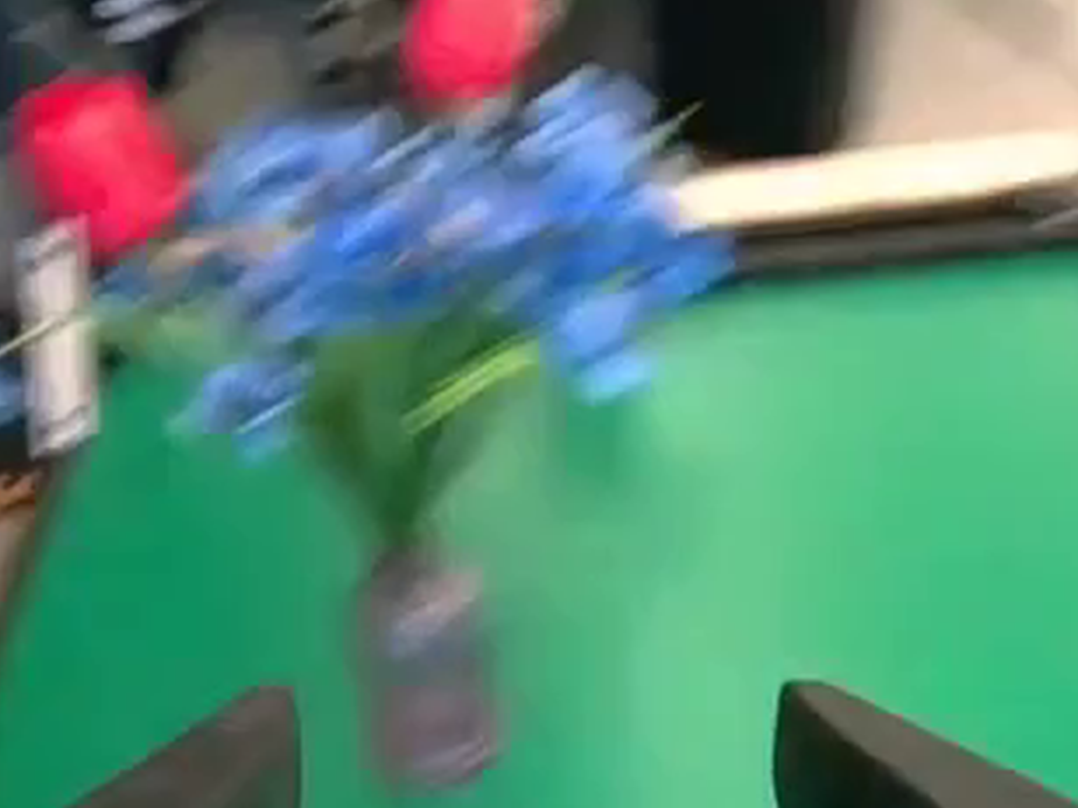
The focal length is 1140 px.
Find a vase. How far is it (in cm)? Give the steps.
Location: (421, 641)
Endpoints: (363, 675), (488, 659)
Size in the image = √((488 − 363)² + (675 − 659)²) = 126 px
Physical size ≈ 5.5 cm
Depth = focal length × physical size / size in the image = 1140 × 5.5 / 126 = 49.8 cm
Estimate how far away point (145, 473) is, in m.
0.733
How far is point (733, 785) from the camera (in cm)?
50.6
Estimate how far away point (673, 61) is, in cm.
248.8
